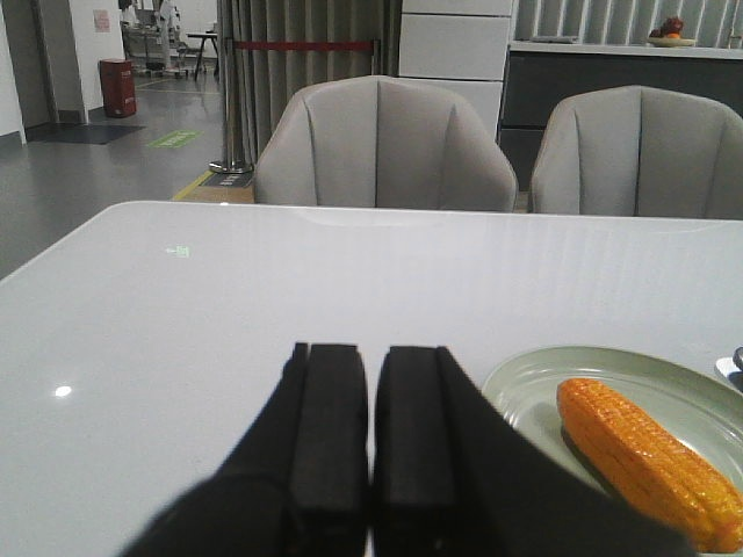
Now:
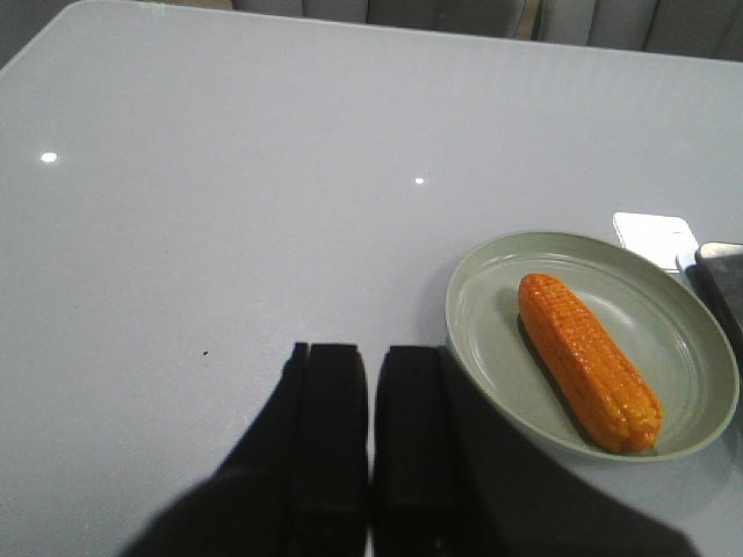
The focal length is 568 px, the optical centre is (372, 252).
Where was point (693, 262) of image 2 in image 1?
[736, 369]
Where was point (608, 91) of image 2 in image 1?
[608, 246]
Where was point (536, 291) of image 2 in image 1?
[576, 392]
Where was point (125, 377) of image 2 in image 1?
[132, 502]
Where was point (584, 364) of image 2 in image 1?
[643, 456]
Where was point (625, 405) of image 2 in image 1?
[699, 493]
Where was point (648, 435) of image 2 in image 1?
[735, 528]
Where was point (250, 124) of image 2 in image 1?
[271, 281]
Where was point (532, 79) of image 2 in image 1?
[534, 240]
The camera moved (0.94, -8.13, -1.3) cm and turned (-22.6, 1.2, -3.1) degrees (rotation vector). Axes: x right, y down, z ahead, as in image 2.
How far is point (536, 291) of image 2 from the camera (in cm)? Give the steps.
In image 1: (576, 392)
Lens distortion: small
Corrected for the turn = (576, 392) rotated by (22.6, -1.2, 3.1) degrees = (557, 175)
Parallax in y = 175 - 291 = -116 px
Pixels from centre = 175 - 252 = -77 px
Depth = (focal length * move down - pixels from centre * move ahead) / parallax = (568 * (-8.13) - (-77) * (-1.3)) / (-116) = (-4617.84 - 100.1) / (-116) = -4717.94 / (-116) = 40.7 cm
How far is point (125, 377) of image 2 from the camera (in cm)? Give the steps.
In image 1: (132, 502)
Lens distortion: small
Corrected for the turn = (132, 502) rotated by (22.6, -1.2, 3.1) degrees = (132, 252)
Parallax in y = 252 - 377 = -125 px
Pixels from centre = 252 - 252 = 0 px
Depth = (focal length * move down - pixels from centre * move ahead) / parallax = (568 * (-8.13) - 0 * (-1.3)) / (-125) = (-4617.84 - 0) / (-125) = -4617.84 / (-125) = 36.9 cm
